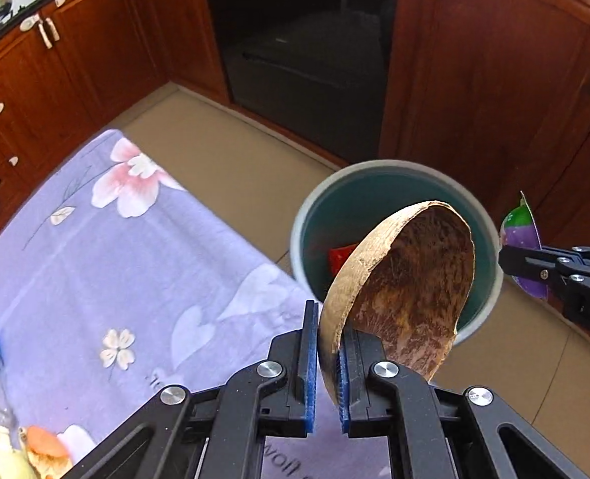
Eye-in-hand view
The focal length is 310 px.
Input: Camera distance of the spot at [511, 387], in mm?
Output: About 552 millimeters
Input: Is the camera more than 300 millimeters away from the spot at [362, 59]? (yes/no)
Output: Yes
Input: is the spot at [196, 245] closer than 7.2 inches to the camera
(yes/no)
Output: No
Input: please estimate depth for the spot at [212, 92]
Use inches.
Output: About 41.8 inches
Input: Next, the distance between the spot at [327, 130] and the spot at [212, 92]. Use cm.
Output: About 57.5 centimeters
